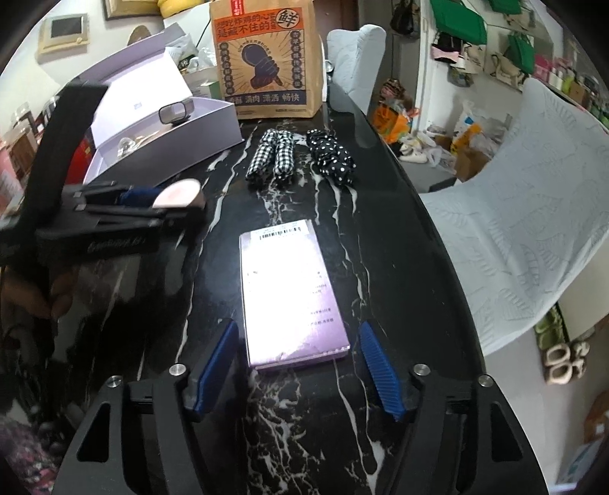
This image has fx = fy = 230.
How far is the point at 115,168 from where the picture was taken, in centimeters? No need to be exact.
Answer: About 19 centimeters.
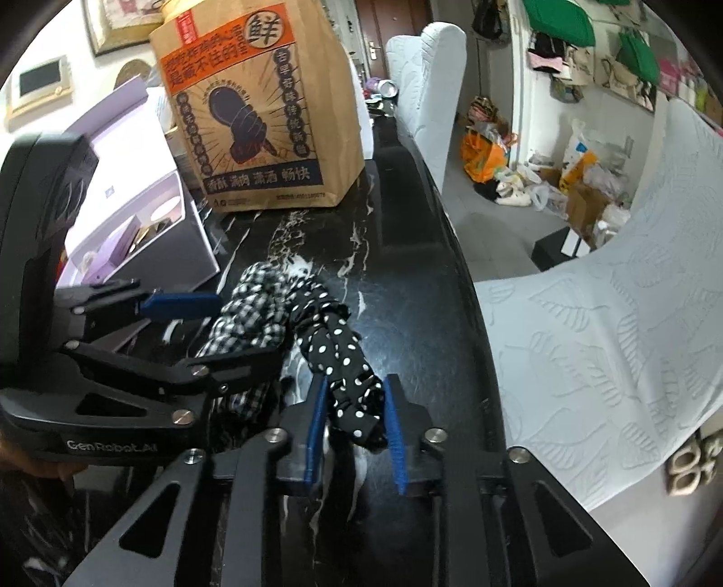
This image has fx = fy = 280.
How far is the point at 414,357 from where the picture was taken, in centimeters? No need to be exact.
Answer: About 14 centimeters.
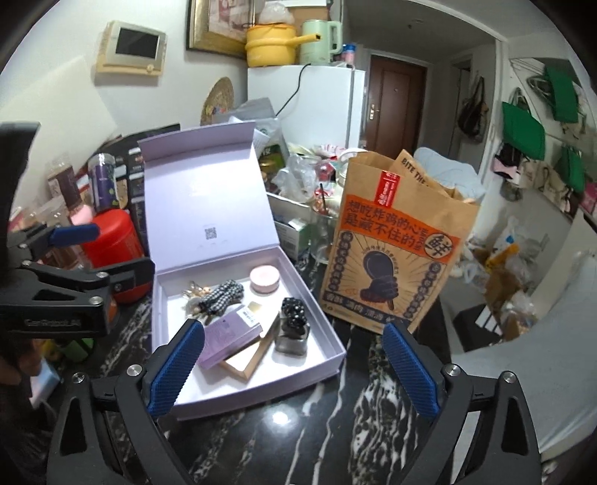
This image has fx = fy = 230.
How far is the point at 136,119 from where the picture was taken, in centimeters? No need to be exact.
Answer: About 44 centimeters.
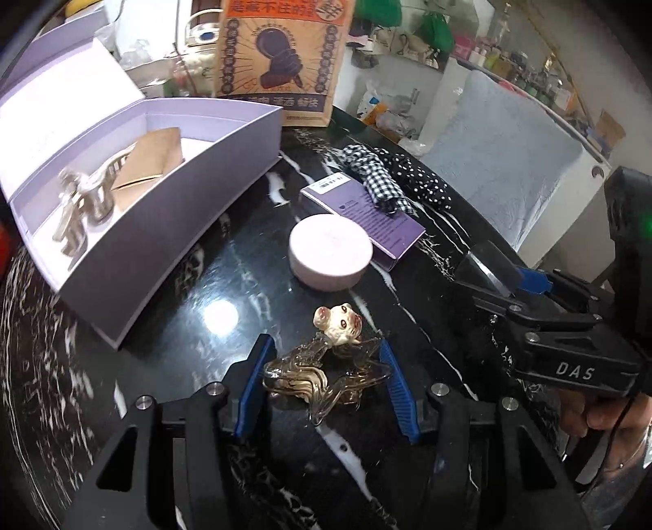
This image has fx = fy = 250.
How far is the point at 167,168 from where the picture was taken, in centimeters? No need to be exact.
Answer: About 15 centimeters.
